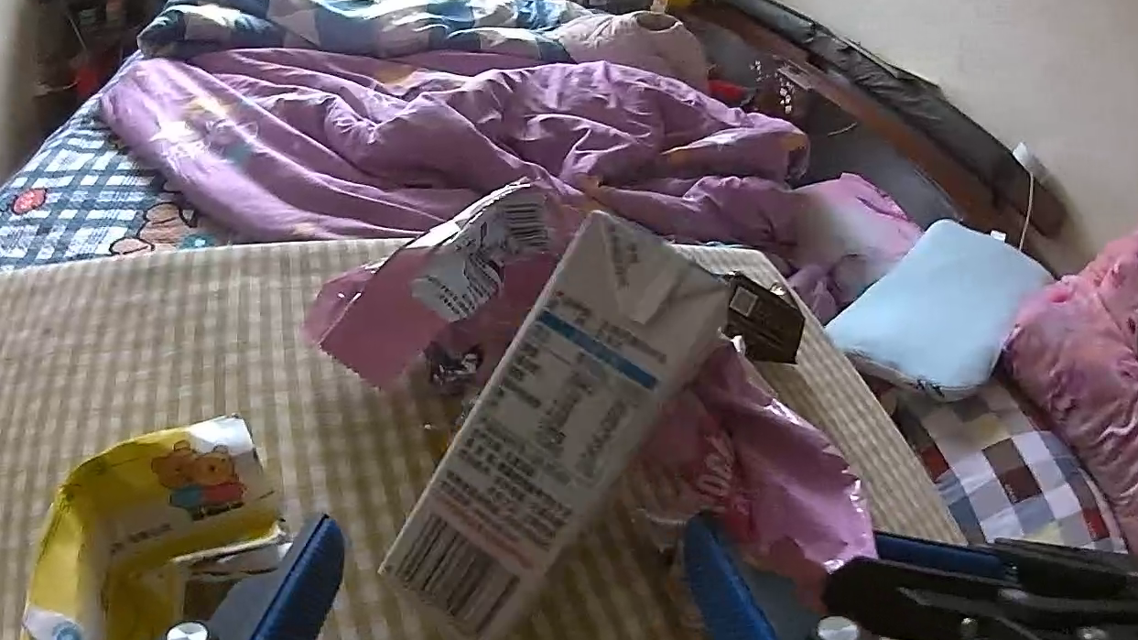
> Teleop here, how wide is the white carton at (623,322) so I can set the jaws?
3.5 cm.
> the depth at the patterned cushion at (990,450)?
58.7 cm.
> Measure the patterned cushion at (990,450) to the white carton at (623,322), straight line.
81.2 cm.
